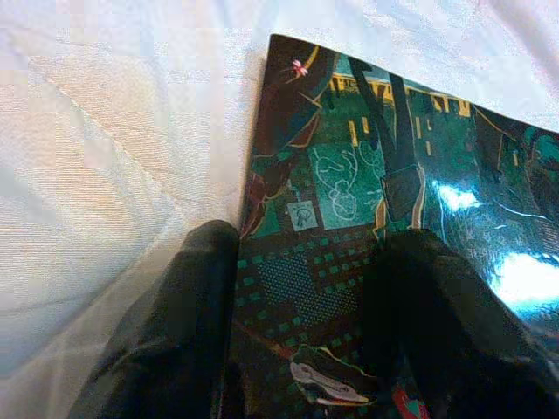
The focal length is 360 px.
Question: Compute the depth difference, pixel [493, 234] minus pixel [137, 214]. [millimeters] Roughly is fine. Don't use digits.
Answer: Twenty-nine millimetres

Question: How far from the camera would you say pixel [375, 279] is? [millimeters] Roughly is fine. Don't use digits.
Answer: Ninety-eight millimetres

Question: Depth reading at pixel [388, 312]? [millimeters] Roughly is fine. Don't use digits.
Answer: Ninety-six millimetres

Question: Please give distance of pixel [493, 234] from pixel [373, 387]. [millimeters] Roughly is fine. Don't use digits.
Answer: Sixty-six millimetres

Question: Give me the depth of pixel [373, 387]. [millimeters] Roughly is fine. Don't use digits.
Answer: Eighty-nine millimetres

Question: Determine whether pixel [127, 138] is located at a distance greater than 40 millimetres from the camera. Return a boolean.
Answer: True

Question: What distance is pixel [174, 245] from the camera at? [millimeters] Roughly is fine. Don't use digits.
Answer: Ninety-one millimetres

